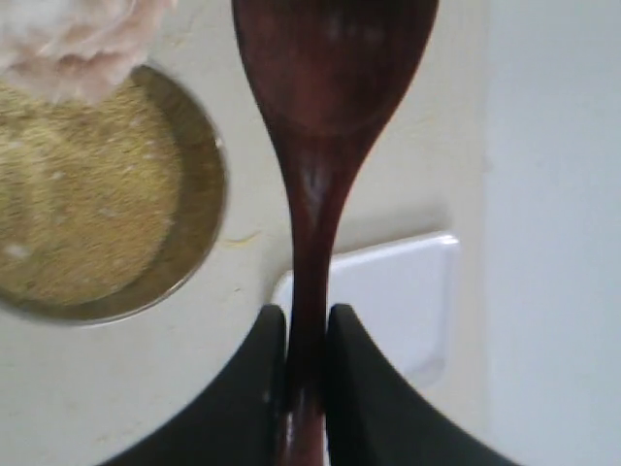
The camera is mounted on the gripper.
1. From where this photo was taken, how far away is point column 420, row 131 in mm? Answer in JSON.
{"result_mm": 476}
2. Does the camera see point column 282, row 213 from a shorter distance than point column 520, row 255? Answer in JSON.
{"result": true}
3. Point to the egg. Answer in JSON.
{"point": null}
